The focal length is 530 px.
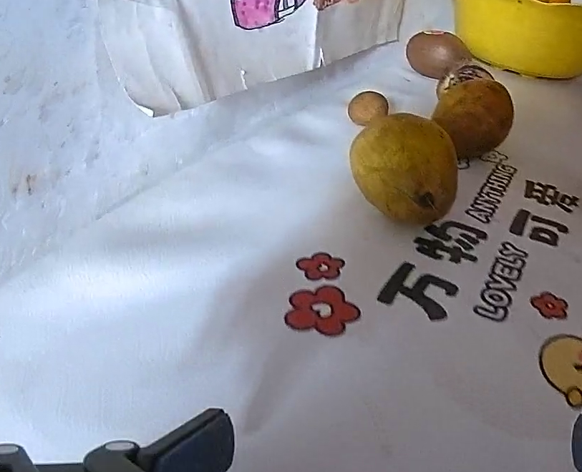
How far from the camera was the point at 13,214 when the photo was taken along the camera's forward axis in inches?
9.21

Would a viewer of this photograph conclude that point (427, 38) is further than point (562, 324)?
Yes

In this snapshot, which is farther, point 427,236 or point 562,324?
point 427,236

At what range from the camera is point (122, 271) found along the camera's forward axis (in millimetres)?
238

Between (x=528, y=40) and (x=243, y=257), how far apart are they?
41.7 cm

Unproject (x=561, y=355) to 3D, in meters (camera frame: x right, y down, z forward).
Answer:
(0.112, 0.049, 0.196)

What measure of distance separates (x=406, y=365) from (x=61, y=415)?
0.431 feet

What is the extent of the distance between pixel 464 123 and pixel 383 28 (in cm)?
20.7

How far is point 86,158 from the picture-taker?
0.26 m

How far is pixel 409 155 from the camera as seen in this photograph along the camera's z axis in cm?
24.7

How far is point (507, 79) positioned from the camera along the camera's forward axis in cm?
51.7

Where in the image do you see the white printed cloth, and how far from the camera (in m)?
(112, 305), 0.219 m

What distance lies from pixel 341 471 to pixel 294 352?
0.181 feet

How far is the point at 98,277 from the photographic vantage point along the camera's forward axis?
0.23 metres

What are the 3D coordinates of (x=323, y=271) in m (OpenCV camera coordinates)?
(0.015, 0.016, 0.242)

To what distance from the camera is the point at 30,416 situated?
0.559ft

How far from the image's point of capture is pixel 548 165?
0.35 meters

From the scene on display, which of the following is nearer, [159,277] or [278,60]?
[159,277]
